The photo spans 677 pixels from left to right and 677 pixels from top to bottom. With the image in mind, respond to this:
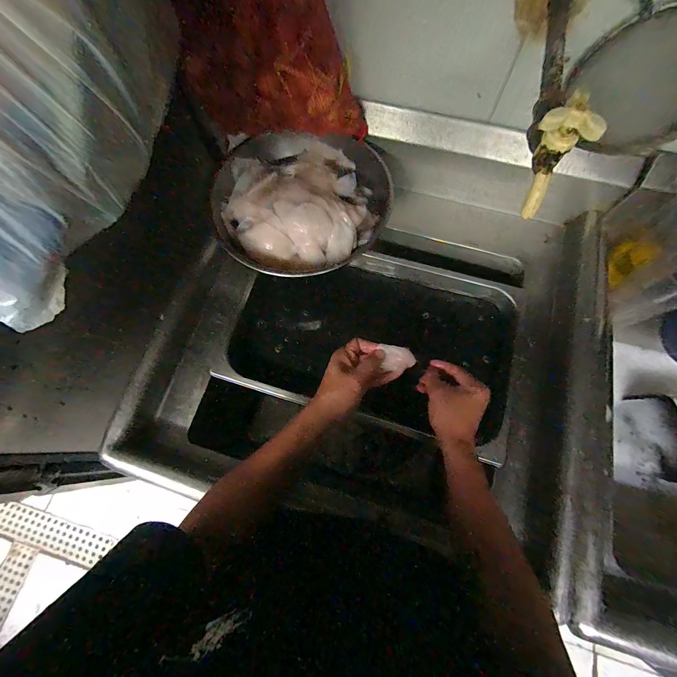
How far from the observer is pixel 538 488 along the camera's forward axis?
0.48 metres

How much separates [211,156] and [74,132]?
0.38 metres

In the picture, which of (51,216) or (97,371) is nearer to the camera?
(51,216)

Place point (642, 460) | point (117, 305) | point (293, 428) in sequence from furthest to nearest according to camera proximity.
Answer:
point (642, 460)
point (117, 305)
point (293, 428)

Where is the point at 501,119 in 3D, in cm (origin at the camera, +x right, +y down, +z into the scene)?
(27.3, -36.8, 54.4)

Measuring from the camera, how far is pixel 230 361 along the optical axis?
0.60m

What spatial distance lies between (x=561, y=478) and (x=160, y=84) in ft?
2.52

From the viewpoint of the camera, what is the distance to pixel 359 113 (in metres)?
0.57

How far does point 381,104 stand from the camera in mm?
560

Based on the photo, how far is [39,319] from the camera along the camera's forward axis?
0.812 ft

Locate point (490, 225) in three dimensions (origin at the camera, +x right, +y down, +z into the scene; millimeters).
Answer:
(304, -227, 650)

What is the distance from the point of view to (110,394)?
580mm

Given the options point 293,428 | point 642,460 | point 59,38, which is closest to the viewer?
point 59,38

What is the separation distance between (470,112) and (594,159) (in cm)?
21.9

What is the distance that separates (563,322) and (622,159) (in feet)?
0.90

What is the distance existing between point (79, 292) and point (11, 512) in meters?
1.33

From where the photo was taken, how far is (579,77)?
0.46m

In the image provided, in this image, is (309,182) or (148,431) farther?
(309,182)

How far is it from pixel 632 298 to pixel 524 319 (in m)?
0.19

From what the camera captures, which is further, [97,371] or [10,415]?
[97,371]

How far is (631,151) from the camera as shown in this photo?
20.12 inches

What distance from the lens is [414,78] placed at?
0.53 m

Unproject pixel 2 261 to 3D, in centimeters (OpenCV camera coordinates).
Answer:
(-21.5, -4.9, 20.8)
